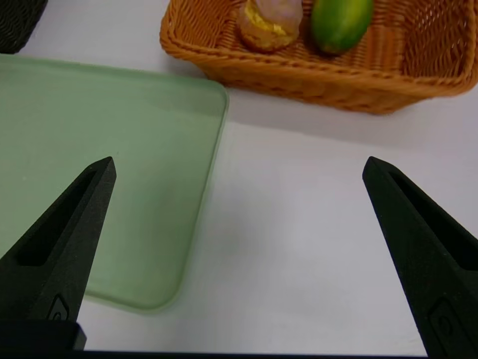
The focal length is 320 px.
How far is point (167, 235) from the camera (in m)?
0.331
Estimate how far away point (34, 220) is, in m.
0.351
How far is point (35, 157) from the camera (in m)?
0.382
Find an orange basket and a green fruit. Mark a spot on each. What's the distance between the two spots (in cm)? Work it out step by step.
Orange basket: pixel (414, 60), depth ≈ 35.8 cm
Green fruit: pixel (341, 16), depth ≈ 33.4 cm
Offset across the image ≈ 9.9 cm
Depth offset = 35.8 − 33.4 = 2.4 cm
Total distance = √(offset across the image² + depth offset²) = √(9.9² + 2.4²) = 10.2 cm
